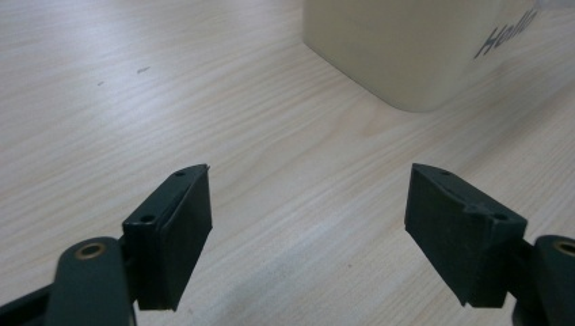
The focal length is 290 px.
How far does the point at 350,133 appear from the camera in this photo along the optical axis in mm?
198

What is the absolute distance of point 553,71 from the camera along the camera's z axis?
254 mm

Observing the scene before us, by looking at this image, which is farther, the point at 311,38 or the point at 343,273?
the point at 311,38

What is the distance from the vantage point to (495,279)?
6.7cm

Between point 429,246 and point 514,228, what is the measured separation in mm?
25

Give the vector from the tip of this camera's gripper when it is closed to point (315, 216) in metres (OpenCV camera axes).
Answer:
(0.005, 0.023, 0.047)

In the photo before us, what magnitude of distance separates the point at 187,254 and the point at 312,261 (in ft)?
0.27

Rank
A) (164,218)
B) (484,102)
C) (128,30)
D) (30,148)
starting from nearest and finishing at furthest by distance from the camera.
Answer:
(164,218)
(30,148)
(484,102)
(128,30)

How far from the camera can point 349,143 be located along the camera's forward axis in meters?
0.19

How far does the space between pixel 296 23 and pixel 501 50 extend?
17.5 cm

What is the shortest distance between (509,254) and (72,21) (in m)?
0.36

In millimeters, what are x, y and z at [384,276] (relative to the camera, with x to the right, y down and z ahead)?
(48, 55, 142)

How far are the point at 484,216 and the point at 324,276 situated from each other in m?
0.09

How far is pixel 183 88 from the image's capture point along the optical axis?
220mm

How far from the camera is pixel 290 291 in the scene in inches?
5.36

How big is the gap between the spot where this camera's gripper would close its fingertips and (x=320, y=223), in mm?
53

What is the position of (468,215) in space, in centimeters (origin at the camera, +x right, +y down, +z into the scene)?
(4.4, 1.3, 7.0)

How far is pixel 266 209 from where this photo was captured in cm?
16.1

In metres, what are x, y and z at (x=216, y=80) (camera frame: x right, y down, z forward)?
(-0.054, -0.063, 0.227)

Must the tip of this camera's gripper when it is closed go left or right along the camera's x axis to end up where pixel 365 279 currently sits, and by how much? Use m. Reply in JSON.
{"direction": "right", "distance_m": 0.028}

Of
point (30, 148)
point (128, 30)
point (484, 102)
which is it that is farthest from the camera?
point (128, 30)

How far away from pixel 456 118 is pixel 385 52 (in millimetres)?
72

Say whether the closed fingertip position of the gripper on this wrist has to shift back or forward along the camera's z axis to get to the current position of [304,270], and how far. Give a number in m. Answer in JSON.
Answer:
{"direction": "forward", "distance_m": 0.030}

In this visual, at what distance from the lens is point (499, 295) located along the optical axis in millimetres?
68

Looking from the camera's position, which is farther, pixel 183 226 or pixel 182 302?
pixel 182 302

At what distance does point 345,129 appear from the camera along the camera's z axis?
7.89 inches

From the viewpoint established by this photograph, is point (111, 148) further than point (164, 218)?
Yes
